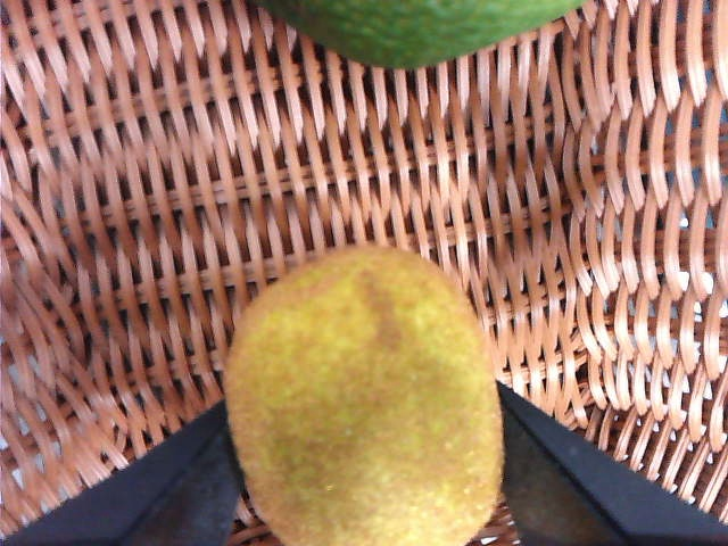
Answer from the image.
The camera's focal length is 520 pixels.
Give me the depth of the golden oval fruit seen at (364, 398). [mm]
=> approximately 89 millimetres
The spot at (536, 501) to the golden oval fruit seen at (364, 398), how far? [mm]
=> approximately 39 millimetres
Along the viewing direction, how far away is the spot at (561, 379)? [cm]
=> approximately 14.7 centimetres
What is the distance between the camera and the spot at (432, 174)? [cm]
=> approximately 13.3 centimetres
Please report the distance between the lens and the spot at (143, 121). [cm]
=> approximately 12.2 centimetres
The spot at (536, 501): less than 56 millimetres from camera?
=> no
